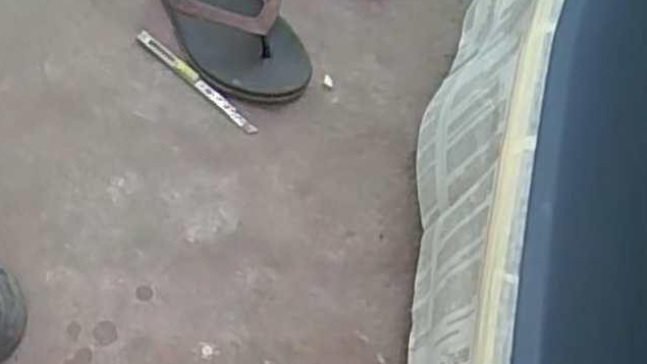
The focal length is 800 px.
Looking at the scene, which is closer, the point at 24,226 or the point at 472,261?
the point at 472,261

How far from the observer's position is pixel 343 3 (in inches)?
32.11

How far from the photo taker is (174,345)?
24.75 inches

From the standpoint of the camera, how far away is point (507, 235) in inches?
19.75

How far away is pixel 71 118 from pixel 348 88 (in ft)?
0.866

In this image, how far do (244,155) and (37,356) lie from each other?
25.1cm

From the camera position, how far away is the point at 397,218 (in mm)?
726

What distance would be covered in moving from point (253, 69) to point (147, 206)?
0.165m

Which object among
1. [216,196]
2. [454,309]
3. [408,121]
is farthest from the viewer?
[408,121]

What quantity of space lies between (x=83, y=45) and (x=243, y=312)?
11.98 inches

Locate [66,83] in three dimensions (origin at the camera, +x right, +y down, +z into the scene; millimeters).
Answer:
(-241, -94, 724)

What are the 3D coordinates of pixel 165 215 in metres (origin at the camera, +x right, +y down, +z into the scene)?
(-0.136, 0.029, 0.673)

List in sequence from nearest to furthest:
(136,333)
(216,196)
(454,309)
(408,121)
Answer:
(454,309), (136,333), (216,196), (408,121)

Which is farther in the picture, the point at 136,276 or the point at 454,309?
the point at 136,276

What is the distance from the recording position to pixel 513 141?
1.796ft

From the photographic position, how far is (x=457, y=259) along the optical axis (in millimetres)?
557

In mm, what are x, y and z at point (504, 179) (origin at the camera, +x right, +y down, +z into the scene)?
(113, -1, 531)

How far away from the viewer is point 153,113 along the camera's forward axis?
2.341 ft

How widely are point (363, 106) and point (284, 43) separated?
96mm

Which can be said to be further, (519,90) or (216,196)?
(216,196)

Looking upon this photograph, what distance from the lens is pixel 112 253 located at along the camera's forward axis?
2.123ft

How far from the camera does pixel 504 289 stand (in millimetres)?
485

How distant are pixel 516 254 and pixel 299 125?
0.302 metres
